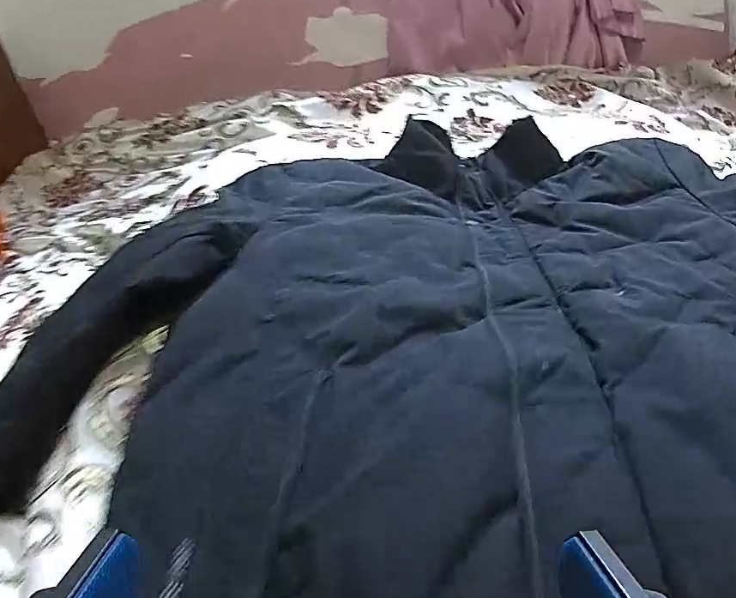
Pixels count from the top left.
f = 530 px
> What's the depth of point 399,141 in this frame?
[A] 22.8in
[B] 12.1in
[A]
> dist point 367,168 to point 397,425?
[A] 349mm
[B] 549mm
[A]
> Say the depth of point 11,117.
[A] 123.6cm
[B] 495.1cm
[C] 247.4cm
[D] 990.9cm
[A]
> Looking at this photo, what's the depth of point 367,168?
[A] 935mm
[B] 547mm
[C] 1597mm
[B]
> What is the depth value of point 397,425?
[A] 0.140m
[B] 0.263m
[B]
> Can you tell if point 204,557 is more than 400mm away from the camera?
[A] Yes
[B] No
[B]
